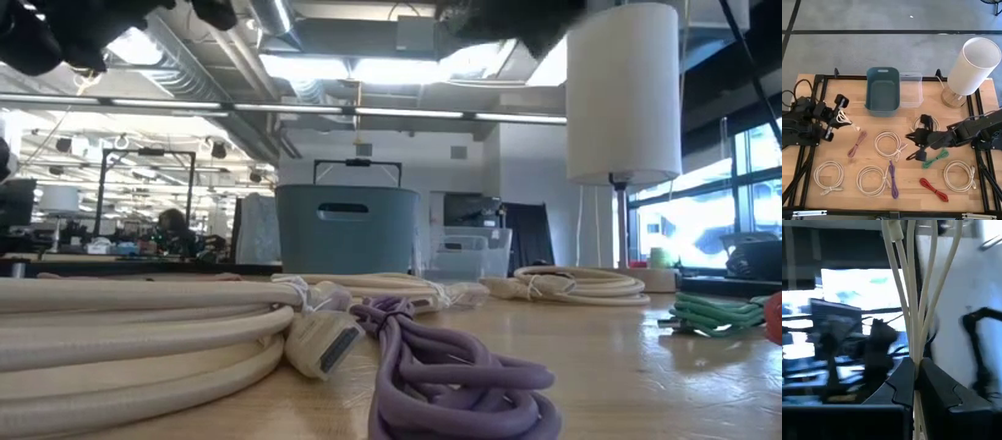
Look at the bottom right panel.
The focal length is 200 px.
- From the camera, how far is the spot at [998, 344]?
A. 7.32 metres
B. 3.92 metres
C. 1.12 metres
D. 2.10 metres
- D.
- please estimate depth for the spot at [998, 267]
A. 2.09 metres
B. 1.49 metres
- A.
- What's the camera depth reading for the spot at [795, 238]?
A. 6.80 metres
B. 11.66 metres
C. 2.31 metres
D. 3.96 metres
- C.
